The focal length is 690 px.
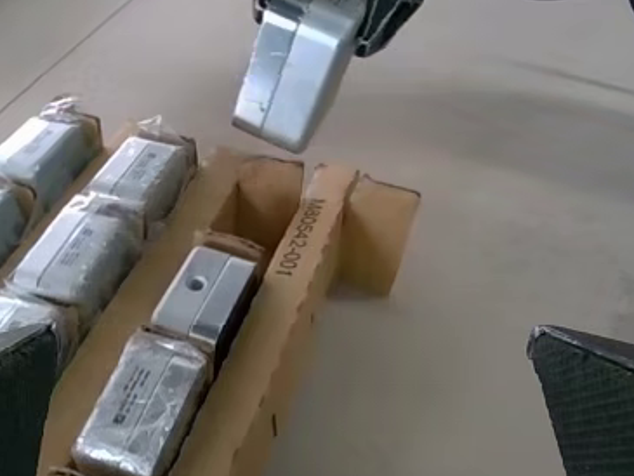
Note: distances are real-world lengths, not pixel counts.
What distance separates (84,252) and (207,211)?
0.06 meters

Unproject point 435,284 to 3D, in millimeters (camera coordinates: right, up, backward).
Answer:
(48, -19, -289)

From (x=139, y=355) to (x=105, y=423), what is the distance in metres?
0.02

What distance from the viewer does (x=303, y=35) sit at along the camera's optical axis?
172 millimetres

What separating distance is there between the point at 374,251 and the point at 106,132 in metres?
0.17

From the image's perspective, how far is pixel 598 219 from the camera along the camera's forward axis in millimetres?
330

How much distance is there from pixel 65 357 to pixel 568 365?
144 millimetres

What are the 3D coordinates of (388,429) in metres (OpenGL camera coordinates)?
(0.024, -0.066, -0.233)

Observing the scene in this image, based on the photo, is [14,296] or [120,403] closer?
[120,403]

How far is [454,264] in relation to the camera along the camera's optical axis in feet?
0.98

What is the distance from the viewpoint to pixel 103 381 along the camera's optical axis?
183 millimetres

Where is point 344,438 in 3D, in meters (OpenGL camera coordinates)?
(0.009, -0.068, -0.228)

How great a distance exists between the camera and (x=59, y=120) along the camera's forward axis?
0.27 meters

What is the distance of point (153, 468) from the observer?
0.517 ft

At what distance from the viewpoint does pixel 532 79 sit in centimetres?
42.0

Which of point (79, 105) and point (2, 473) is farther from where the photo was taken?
point (79, 105)

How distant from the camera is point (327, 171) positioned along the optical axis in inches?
10.77

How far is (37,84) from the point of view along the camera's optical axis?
380 mm

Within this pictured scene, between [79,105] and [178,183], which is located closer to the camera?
[178,183]

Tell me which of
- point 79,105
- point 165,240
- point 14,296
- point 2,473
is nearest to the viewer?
point 2,473

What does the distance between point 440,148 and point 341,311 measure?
0.13 meters

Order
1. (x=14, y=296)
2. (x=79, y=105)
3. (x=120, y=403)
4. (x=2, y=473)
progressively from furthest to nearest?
(x=79, y=105) > (x=14, y=296) > (x=120, y=403) > (x=2, y=473)

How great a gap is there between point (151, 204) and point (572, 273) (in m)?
0.18
